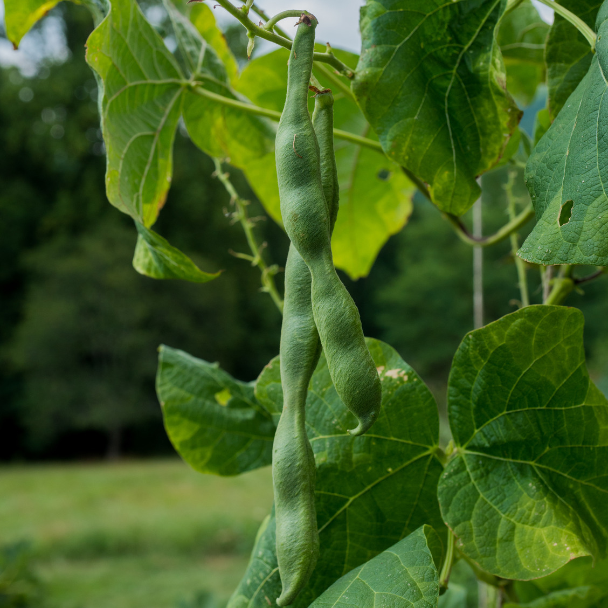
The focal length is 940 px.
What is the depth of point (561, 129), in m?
0.358
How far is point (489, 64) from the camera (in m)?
0.390
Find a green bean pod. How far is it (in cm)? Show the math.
Location: (318, 243)
Edges: (303, 19), (360, 432)
Apparent size = sqrt((360 - 303)**2 + (432 - 19)**2) = 417 px
True size ~ 14.0 cm
Distance = focal length * true size / apparent size = 940 * 14.0 / 417 = 31.6 cm
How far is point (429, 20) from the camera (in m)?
0.389
